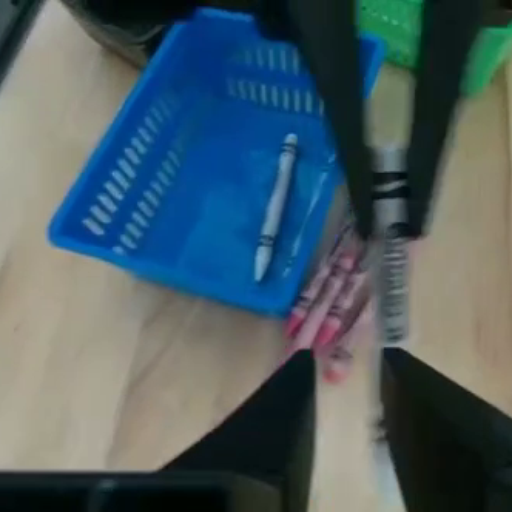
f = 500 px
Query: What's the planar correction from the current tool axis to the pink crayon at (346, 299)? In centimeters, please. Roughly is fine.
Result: right: 1 cm, then down: 4 cm
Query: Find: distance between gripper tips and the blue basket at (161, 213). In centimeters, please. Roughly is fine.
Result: about 20 cm
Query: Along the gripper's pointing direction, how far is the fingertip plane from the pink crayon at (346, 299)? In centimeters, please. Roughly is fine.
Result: about 13 cm
